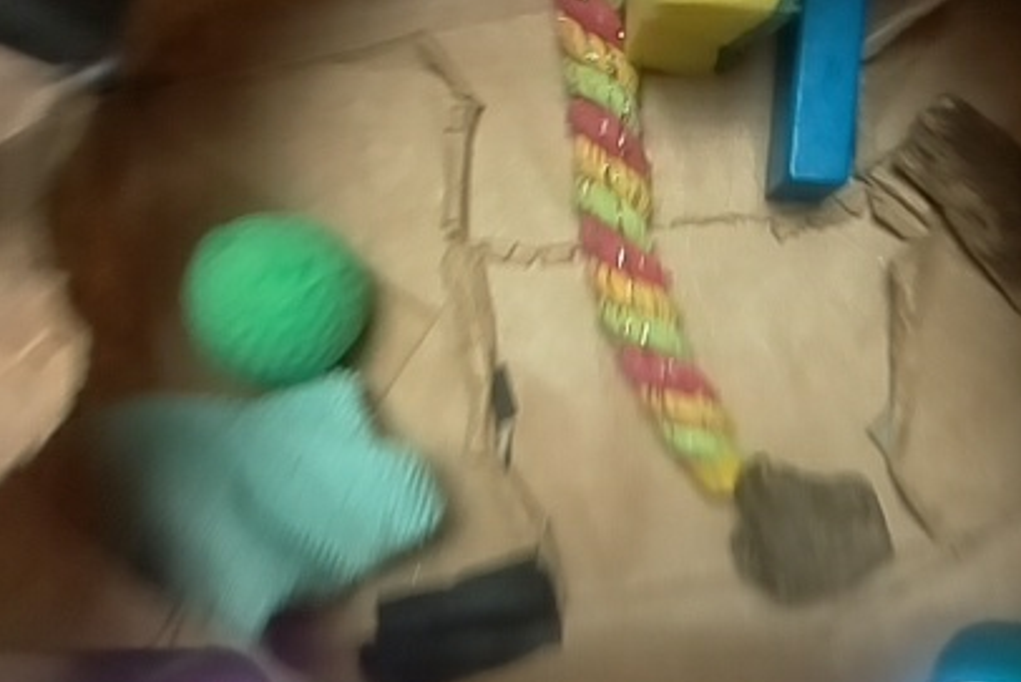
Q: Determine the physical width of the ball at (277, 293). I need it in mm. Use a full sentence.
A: For the ball at (277, 293), the width is 44 mm.
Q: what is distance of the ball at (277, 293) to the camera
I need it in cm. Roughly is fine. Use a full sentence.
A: From the viewpoint of this photo, the ball at (277, 293) is 19 cm away.
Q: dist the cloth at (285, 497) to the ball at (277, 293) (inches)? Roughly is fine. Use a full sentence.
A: The cloth at (285, 497) and the ball at (277, 293) sit about 2 in from each other.
